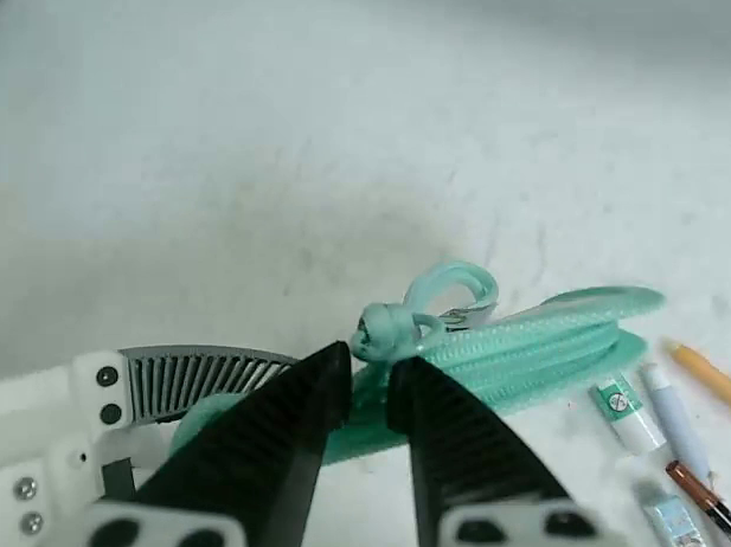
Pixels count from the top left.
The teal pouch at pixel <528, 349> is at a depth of 16 cm.
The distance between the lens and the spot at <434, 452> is 10 cm.
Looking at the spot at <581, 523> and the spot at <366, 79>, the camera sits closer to the spot at <581, 523>.
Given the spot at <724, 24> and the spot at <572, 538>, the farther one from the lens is the spot at <724, 24>.
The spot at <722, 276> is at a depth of 32 cm.
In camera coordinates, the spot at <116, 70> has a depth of 42 cm.
